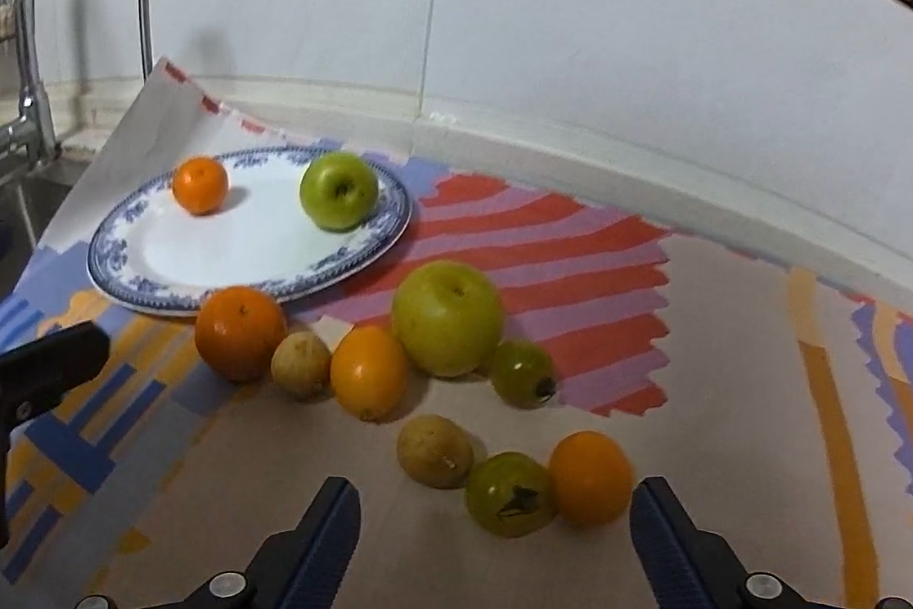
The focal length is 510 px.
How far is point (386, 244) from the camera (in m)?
0.275
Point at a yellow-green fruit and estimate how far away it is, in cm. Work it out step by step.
Location: (435, 451)
Edges: (419, 482), (450, 420)
Apparent size = √((450 - 419)² + (482 - 420)²) = 69 px
Physical size ≈ 2.5 cm
Distance from the camera = focal length × physical size / apparent size = 510 × 2.5 / 69 = 18.5 cm
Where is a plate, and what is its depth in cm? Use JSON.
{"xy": [158, 259], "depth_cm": 25.8}
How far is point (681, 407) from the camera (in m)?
0.235
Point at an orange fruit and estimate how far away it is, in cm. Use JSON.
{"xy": [240, 322], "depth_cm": 18.8}
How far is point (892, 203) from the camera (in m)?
0.290
